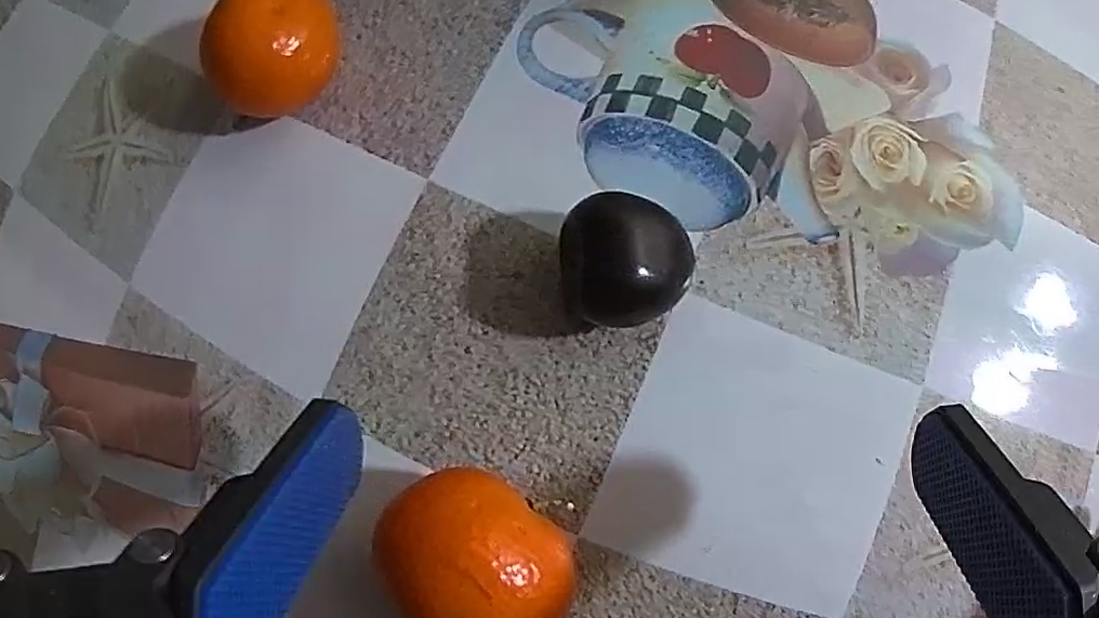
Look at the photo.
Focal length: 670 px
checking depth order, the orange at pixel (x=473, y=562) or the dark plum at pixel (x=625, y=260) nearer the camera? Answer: the orange
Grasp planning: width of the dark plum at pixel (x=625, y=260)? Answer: 3.0 cm
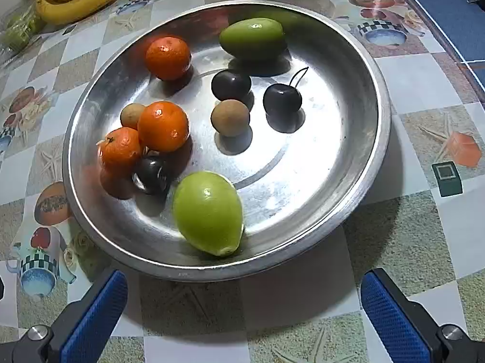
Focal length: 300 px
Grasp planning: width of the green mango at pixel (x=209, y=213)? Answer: 3.7 cm
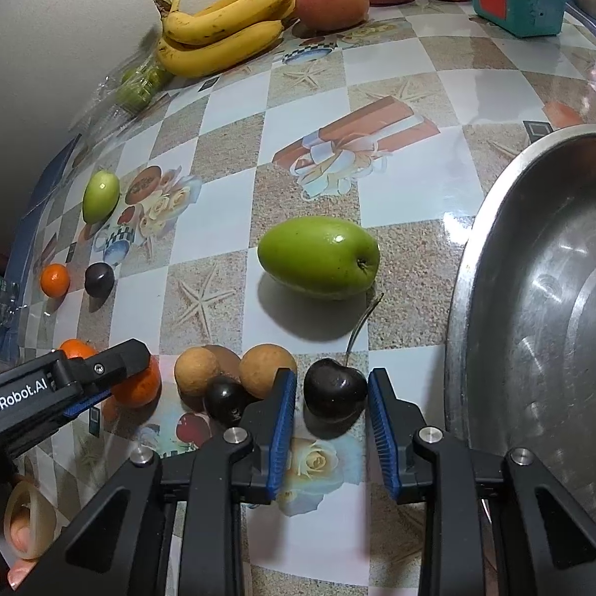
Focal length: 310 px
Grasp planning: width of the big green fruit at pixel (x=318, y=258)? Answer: 3.5 cm
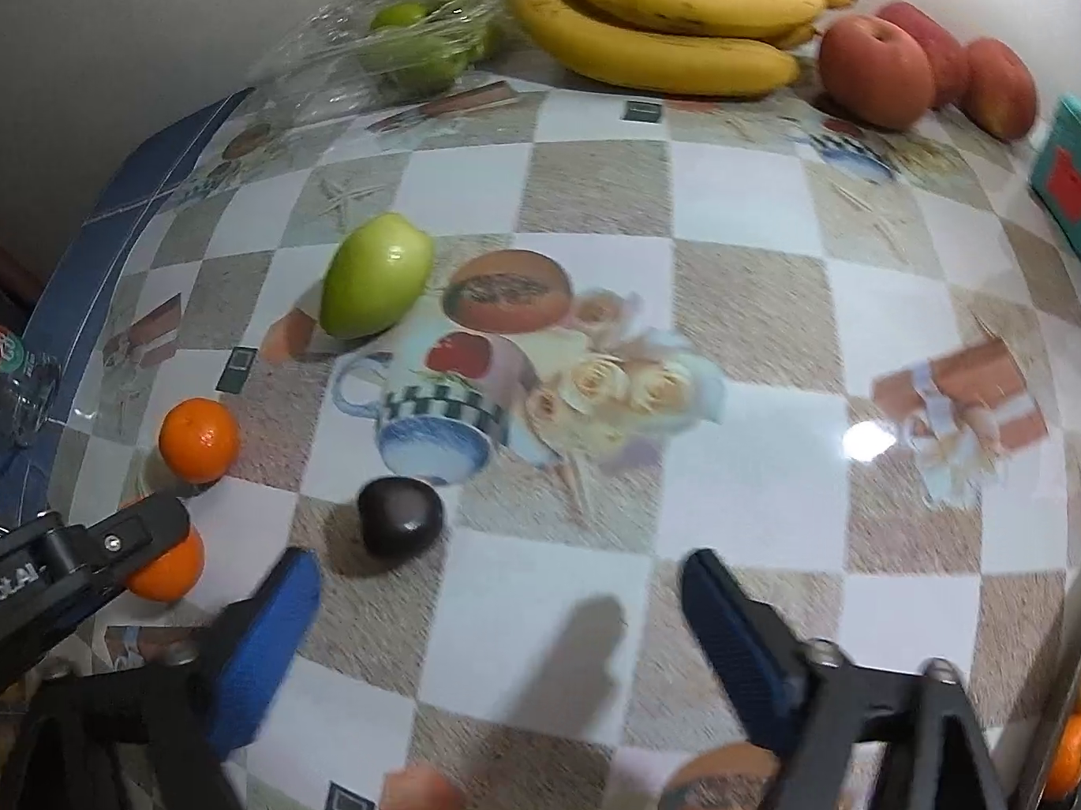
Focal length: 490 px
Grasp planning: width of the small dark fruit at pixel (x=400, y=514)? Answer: 2.8 cm
